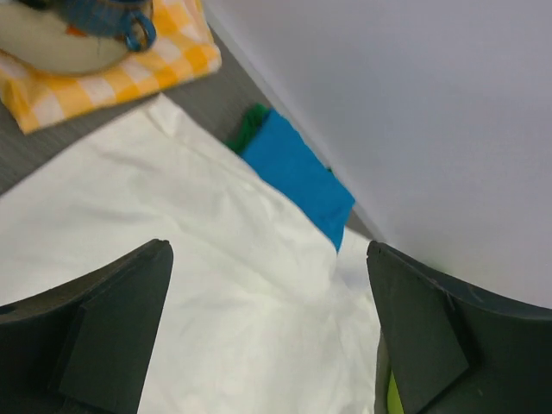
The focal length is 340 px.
how far till the fingertips are even with the white fabric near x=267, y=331
Report lengths in m.
=> Around 0.088 meters.
What lateral offset do the fingertips have to make up to be aligned with the white fabric, in m?
=> Left 0.008 meters.
